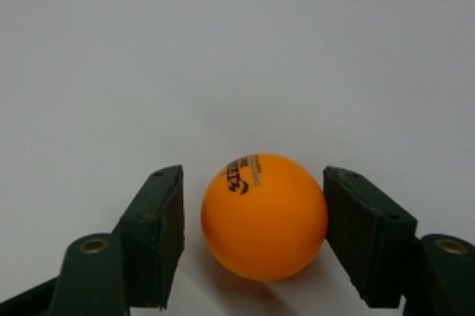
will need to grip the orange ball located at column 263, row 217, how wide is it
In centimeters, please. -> About 3.2 cm.
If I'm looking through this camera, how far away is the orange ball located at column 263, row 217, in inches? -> The depth is 3.0 in.
